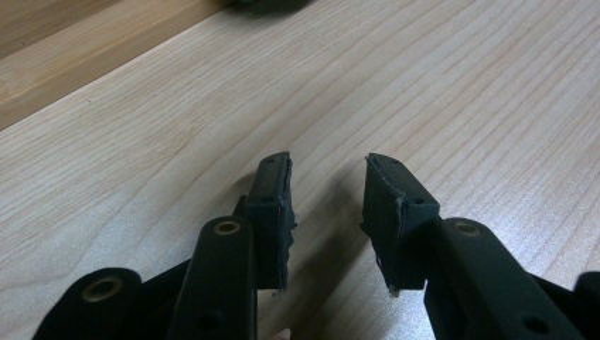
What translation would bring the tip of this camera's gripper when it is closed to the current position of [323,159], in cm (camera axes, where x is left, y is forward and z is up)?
(0.1, 0.5, 1.2)

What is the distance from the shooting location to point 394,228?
0.244 ft

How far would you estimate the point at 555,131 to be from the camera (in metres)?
0.125

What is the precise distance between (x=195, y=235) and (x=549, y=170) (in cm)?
13.6

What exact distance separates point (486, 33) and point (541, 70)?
0.029 metres

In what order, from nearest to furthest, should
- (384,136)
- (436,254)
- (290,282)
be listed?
(436,254), (290,282), (384,136)

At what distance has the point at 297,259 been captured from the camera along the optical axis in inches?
4.11

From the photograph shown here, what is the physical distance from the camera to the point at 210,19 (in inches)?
5.68

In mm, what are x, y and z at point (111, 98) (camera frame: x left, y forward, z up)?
(78, 127, 30)

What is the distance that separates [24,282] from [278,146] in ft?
0.313

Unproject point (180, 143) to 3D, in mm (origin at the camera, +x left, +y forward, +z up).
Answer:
(47, 120, 10)

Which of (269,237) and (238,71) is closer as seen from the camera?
(269,237)

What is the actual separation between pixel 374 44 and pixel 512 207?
0.291 ft

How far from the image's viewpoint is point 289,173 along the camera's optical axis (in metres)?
0.095

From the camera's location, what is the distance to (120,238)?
0.106 m

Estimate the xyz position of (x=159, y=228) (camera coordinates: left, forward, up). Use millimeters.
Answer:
(49, 107, -20)

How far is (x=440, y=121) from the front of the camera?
0.414 feet

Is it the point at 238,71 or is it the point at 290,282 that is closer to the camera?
the point at 290,282

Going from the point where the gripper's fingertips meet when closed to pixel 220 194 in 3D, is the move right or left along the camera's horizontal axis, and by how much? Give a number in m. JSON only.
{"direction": "left", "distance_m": 0.039}

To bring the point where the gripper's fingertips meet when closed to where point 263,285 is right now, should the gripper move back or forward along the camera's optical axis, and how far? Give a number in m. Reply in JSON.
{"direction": "back", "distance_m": 0.037}

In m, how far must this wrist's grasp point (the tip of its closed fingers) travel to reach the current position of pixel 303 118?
0.032

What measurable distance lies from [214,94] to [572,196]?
145 millimetres

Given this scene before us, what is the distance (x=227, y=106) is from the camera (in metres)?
0.126

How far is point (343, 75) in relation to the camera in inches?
5.26

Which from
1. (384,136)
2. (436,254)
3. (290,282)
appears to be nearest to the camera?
(436,254)

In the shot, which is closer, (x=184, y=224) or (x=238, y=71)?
(x=184, y=224)
